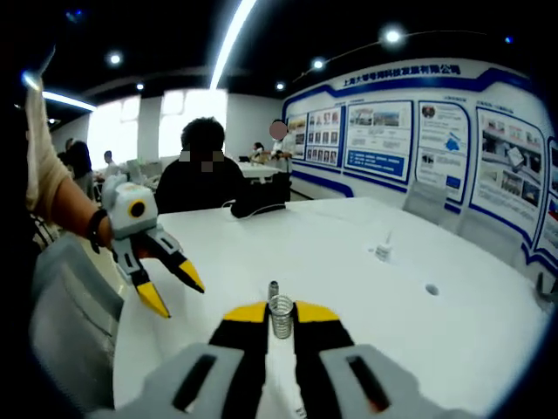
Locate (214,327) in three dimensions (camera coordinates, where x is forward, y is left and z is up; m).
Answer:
(0.220, 0.098, -0.164)

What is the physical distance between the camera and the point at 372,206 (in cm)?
90.1

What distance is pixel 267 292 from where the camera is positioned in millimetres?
305

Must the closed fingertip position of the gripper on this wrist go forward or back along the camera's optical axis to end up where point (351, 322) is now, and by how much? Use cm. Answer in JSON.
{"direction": "forward", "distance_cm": 11.5}

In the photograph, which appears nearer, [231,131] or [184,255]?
[184,255]

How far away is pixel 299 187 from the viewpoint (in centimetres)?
410.6

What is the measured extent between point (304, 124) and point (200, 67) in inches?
103.57

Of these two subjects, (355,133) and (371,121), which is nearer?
(371,121)

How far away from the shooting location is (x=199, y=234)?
1.628 feet

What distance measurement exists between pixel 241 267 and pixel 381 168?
7.775 ft

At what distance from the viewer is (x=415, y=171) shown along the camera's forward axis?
1.67 metres

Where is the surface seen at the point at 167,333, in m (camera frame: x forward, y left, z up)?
(0.188, 0.166, -0.170)

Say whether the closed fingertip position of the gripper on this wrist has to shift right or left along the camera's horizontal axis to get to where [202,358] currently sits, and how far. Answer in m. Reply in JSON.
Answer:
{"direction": "left", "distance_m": 0.032}

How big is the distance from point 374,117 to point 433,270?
240.5 cm

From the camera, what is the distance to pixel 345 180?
2792mm

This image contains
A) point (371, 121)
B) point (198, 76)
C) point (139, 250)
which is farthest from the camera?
point (198, 76)

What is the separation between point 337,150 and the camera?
2.83 meters

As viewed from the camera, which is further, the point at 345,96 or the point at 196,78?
the point at 196,78

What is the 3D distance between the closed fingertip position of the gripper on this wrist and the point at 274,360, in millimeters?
134

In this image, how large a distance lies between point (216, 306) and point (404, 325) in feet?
1.04

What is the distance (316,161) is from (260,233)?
316.7cm

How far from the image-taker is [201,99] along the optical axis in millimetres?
3559

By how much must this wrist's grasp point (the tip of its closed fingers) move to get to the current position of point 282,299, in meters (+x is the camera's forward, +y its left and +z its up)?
(-0.006, 0.003, 0.003)

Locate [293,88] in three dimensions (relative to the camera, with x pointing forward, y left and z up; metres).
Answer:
(3.754, -0.290, 3.165)

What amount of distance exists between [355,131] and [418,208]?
60.25 inches

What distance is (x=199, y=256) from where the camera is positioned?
393mm

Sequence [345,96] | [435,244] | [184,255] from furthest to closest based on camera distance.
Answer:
[345,96], [435,244], [184,255]
